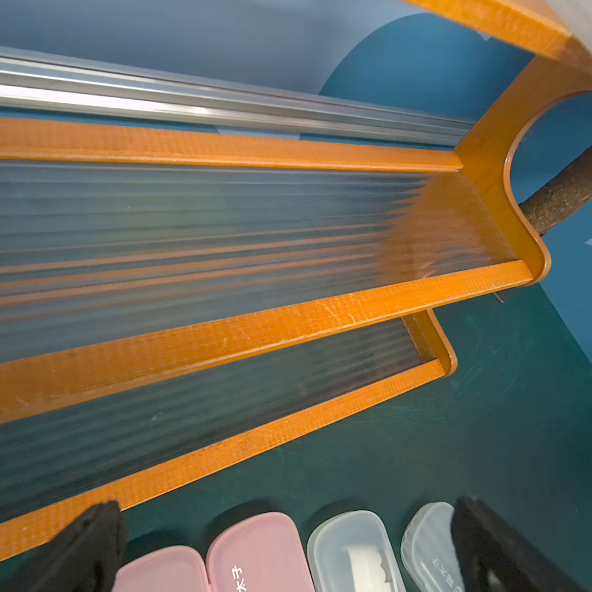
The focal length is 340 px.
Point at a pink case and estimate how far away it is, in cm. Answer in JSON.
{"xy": [255, 559], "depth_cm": 25.8}
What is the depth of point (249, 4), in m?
0.33
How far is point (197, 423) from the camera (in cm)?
28.6
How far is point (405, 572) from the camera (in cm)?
31.0
